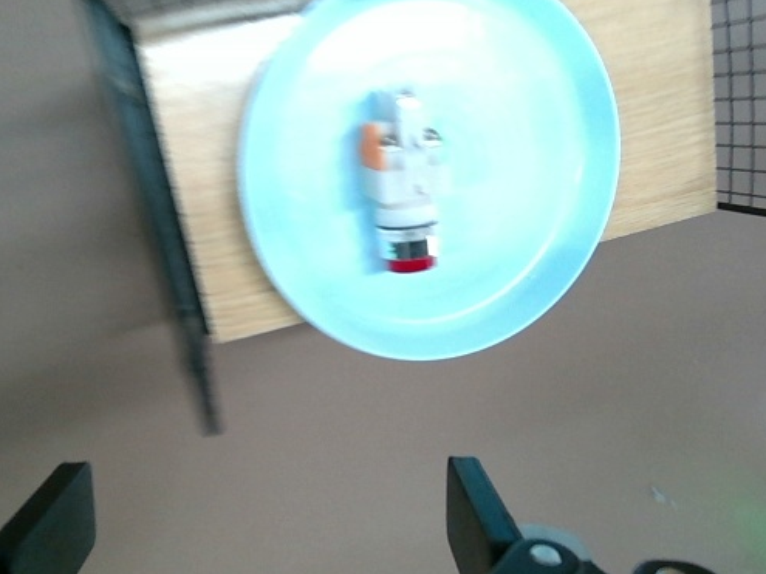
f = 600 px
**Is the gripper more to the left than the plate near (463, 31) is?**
Yes

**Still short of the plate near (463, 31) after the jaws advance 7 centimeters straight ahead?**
Yes

